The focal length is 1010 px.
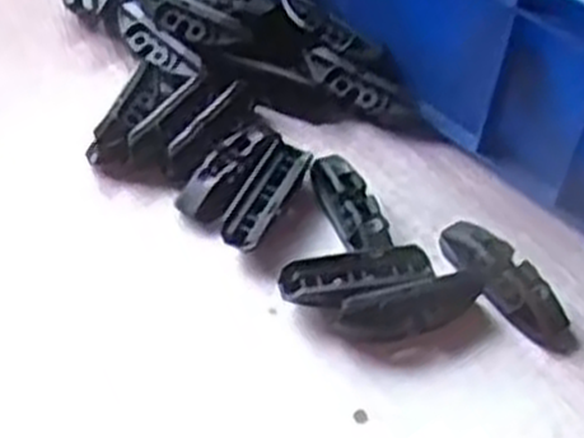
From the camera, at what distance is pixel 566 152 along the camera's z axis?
1.633ft

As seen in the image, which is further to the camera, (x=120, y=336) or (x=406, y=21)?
(x=406, y=21)

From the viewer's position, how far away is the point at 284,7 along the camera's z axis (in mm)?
569

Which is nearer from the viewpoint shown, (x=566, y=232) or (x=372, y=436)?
(x=372, y=436)

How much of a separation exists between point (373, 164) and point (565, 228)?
10.2 cm

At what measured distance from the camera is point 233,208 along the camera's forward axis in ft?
1.62

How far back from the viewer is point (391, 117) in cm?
55.4

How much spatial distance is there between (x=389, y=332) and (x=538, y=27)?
0.503 ft

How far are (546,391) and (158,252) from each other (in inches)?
7.58

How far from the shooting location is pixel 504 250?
0.49 metres

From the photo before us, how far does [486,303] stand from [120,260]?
18.0cm

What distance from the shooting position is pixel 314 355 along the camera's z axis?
46.2cm

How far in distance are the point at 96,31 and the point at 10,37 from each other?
2.06 inches

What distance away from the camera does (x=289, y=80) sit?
1.784 feet

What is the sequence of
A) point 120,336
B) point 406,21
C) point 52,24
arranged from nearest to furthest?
point 120,336, point 406,21, point 52,24

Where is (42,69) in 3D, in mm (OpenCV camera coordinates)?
(-145, -87, 581)

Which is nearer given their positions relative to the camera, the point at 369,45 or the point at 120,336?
the point at 120,336

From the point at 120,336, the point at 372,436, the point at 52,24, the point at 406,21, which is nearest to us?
the point at 372,436

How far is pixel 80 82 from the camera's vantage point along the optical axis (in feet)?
1.88

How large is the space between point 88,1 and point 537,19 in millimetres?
260

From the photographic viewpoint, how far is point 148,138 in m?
0.52

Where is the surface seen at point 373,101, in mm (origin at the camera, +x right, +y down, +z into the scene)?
(44, -64, 554)

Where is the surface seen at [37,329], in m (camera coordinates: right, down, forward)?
(-0.132, 0.057, 0.518)
